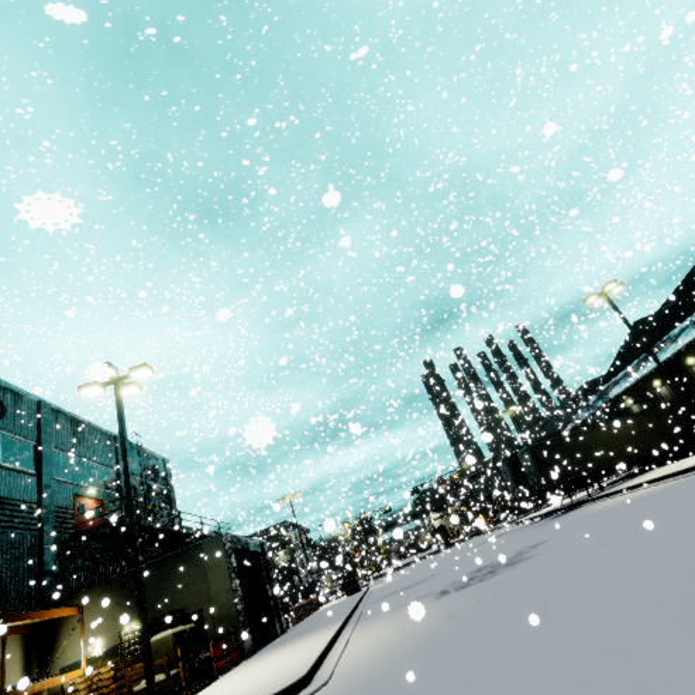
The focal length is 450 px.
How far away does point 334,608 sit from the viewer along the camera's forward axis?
3067cm

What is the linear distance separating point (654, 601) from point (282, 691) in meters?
6.60

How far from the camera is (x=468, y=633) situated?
8.10 m

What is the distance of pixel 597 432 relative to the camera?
104 feet

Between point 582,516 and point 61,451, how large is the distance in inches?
1074

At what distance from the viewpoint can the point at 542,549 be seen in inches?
626

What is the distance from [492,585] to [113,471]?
2680 centimetres

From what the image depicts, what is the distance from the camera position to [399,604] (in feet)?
60.4

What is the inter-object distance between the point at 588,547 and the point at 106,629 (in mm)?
19800

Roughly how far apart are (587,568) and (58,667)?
2181 centimetres

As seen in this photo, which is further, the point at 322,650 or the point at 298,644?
the point at 298,644

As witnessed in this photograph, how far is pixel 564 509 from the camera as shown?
33.1 meters

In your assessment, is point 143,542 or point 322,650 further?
point 143,542

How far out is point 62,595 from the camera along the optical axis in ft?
74.1

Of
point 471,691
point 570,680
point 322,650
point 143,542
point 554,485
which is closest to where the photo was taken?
point 570,680

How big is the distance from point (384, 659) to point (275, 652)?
10.1 m

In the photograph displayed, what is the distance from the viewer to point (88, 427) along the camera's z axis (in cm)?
2933

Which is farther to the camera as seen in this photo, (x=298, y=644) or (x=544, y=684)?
(x=298, y=644)

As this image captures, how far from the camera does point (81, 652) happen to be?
66.6 ft

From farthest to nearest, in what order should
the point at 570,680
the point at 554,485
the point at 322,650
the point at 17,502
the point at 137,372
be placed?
the point at 554,485
the point at 17,502
the point at 137,372
the point at 322,650
the point at 570,680

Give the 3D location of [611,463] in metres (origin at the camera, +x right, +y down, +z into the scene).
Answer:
(17.51, 7.47, 30.69)

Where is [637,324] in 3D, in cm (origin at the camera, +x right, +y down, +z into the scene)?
(2488, -213, 3847)

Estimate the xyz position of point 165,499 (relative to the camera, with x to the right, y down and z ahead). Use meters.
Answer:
(-14.70, 12.06, 37.88)
